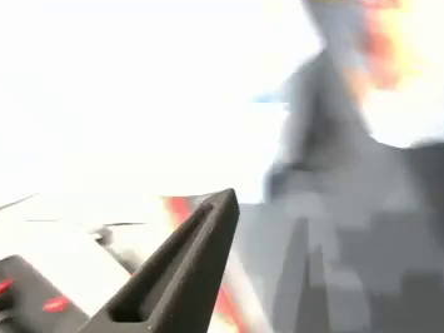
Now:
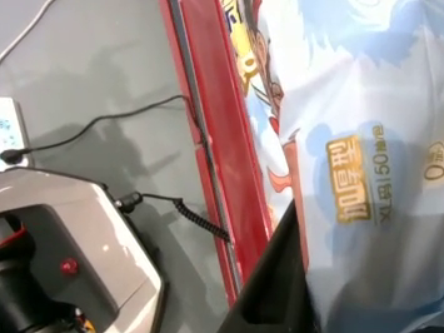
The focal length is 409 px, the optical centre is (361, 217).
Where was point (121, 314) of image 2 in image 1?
out of view
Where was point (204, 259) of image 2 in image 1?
hidden
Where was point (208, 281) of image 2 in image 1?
hidden
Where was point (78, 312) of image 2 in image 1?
out of view
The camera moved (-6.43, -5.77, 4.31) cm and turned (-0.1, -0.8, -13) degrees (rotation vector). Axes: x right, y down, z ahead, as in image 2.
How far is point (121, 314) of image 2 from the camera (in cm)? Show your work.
Same point in image 1: out of view, so can't triangulate
Depth: about 78.3 cm
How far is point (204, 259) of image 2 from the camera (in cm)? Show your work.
Same point in image 1: hidden, so can't triangulate
Depth: about 110.2 cm
